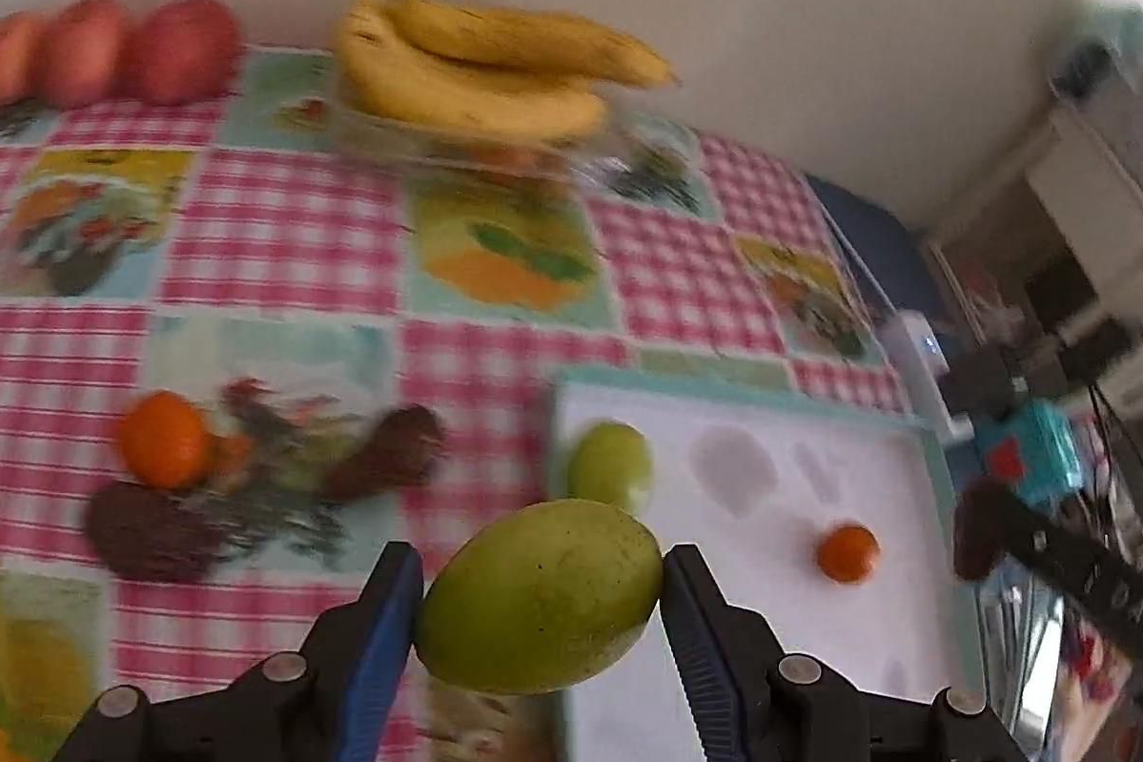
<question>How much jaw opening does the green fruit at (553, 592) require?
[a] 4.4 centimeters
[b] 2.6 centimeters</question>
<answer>a</answer>
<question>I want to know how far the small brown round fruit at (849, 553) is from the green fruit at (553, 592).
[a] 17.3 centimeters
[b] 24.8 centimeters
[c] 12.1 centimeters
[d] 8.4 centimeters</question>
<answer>b</answer>
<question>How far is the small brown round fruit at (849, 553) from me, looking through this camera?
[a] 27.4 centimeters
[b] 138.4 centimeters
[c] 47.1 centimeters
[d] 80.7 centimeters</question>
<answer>a</answer>
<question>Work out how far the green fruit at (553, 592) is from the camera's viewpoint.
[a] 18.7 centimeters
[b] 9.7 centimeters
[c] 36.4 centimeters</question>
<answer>b</answer>
